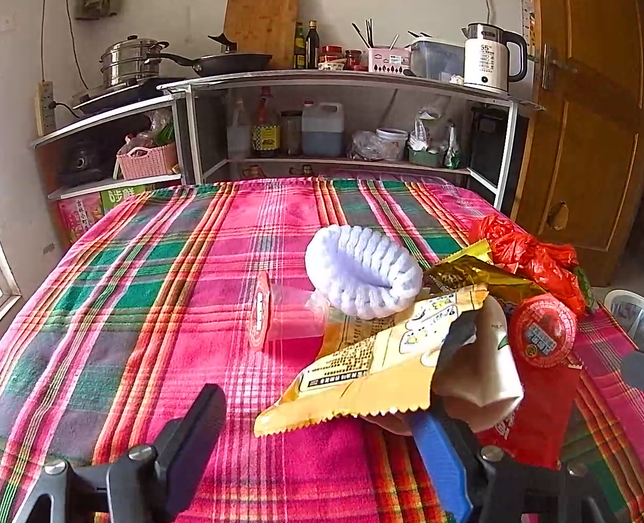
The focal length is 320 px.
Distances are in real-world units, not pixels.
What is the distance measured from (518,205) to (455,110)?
490 mm

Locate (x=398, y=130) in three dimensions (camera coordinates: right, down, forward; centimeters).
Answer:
(31.5, -55.4, 123.2)

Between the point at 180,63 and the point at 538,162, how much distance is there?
4.144 feet

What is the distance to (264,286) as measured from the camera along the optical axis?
18.7 cm

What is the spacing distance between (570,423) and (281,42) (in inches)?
53.13

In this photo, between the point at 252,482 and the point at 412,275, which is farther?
the point at 412,275

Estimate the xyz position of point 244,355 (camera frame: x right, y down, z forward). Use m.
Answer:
(-0.047, 0.056, 0.183)

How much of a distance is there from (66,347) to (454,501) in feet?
0.828

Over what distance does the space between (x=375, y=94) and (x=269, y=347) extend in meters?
1.293

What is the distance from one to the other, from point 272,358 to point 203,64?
1053 mm

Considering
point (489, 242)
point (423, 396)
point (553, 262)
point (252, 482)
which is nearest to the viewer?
point (423, 396)

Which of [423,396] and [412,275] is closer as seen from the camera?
[423,396]

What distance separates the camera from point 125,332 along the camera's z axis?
0.194 meters

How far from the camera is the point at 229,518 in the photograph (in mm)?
97

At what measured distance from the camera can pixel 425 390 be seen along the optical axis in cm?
8.8

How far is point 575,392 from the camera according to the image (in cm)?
13.7

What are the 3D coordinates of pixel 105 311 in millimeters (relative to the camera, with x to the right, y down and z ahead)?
(-174, 35, 212)

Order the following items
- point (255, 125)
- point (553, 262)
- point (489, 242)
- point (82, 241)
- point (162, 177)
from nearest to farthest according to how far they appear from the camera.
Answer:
1. point (553, 262)
2. point (489, 242)
3. point (82, 241)
4. point (162, 177)
5. point (255, 125)

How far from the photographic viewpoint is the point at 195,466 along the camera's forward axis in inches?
2.83

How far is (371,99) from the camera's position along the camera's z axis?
1.212 metres

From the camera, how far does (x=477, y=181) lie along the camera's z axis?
113.6 cm

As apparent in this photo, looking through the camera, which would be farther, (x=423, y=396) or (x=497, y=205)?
(x=497, y=205)

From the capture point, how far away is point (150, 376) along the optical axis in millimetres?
163
